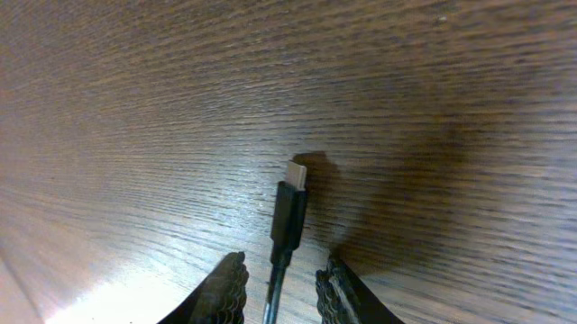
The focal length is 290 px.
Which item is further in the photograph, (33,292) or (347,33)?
(33,292)

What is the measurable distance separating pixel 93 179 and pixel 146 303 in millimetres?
103

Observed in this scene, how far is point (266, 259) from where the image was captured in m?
0.116

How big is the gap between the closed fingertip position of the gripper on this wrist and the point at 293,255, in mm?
12

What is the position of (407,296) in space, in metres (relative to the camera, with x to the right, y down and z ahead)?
(0.036, 0.040, 0.086)

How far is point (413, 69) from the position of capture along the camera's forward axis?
6.3 cm

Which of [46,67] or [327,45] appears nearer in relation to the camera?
[327,45]

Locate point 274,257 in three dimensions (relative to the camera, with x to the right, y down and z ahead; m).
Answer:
(-0.004, 0.033, 0.098)

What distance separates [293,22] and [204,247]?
10.9 cm

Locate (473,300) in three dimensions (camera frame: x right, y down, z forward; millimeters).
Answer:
(48, 36, 75)

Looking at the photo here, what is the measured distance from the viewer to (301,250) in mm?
103

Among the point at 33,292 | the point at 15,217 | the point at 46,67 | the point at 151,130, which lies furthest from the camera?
the point at 33,292

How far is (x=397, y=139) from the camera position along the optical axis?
0.230 ft

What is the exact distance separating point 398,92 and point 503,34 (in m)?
0.021

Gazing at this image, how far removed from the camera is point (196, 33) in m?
0.092

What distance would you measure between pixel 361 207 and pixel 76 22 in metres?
0.143

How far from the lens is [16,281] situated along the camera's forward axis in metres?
0.661

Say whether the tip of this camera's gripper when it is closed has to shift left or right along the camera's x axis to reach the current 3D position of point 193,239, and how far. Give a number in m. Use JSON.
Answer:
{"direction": "left", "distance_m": 0.045}

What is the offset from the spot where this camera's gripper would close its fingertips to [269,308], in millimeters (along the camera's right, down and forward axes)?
(-6, 15, 4)

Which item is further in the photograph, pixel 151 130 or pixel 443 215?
pixel 151 130

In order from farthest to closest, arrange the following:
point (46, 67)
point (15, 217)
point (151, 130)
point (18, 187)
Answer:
1. point (15, 217)
2. point (18, 187)
3. point (46, 67)
4. point (151, 130)

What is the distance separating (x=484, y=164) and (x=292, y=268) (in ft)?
0.241

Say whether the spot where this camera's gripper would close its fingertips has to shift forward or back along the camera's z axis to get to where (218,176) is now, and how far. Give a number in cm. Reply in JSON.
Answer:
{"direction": "forward", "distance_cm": 1.8}

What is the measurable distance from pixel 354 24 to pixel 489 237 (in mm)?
58

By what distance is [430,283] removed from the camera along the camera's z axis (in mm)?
80

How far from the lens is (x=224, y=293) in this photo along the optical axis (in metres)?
0.072

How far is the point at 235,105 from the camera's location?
0.310 feet
